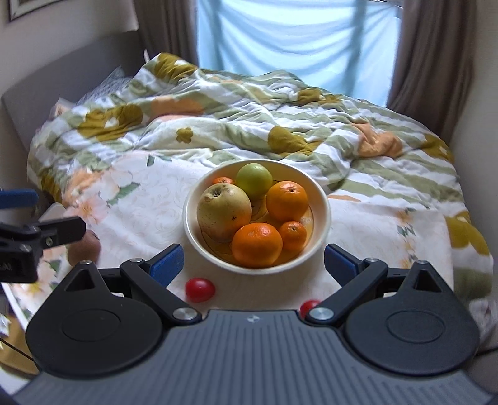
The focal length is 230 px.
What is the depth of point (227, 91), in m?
0.892
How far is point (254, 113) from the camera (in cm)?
84.0
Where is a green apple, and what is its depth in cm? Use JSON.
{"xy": [254, 179], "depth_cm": 31.6}
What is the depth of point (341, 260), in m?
0.108
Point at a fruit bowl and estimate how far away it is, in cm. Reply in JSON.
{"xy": [322, 215], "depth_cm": 29.8}
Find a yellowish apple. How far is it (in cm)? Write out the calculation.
Position in the image: (223, 212)
Endpoints: (201, 231), (243, 191)
Size in the image = sqrt((243 - 201)**2 + (231 - 191)**2) = 58 px
Physical size ~ 7.2 cm
Depth = focal length * physical size / size in the image = 230 * 7.2 / 58 = 28.6 cm
